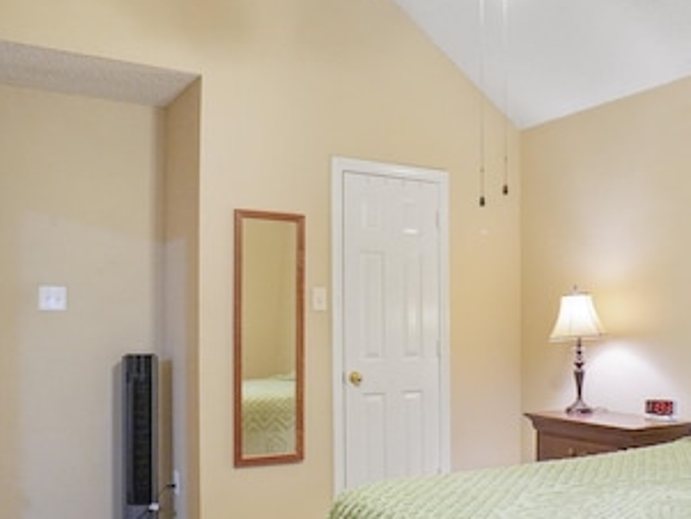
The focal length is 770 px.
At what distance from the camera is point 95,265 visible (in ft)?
13.7

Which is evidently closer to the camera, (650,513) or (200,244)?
(650,513)

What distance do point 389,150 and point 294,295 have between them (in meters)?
0.97

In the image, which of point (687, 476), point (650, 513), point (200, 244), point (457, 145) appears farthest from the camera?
point (457, 145)

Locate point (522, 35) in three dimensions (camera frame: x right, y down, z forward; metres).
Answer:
(0.94, -1.17, 4.04)

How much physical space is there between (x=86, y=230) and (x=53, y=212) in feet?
0.54

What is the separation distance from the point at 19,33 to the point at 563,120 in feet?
8.82

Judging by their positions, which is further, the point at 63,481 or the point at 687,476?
the point at 63,481

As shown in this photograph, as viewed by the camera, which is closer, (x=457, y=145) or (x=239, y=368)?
(x=239, y=368)

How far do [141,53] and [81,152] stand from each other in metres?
0.74

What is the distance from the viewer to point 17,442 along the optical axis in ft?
13.1

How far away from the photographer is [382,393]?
4157mm

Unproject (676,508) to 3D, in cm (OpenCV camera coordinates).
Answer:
(81, 61, 177)

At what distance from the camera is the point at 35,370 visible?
403cm

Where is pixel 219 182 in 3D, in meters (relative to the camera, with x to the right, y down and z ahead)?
(-0.57, -0.35, 3.83)

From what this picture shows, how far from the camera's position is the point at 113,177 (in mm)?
4249

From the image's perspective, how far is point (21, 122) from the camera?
4093 mm

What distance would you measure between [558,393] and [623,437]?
42.2 inches

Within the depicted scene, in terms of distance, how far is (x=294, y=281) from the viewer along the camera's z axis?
3.96 m

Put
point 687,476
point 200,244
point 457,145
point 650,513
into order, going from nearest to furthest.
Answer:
point 650,513, point 687,476, point 200,244, point 457,145

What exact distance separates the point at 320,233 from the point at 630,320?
5.43 ft

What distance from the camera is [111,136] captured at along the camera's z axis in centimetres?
426

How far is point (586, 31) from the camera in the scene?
372cm
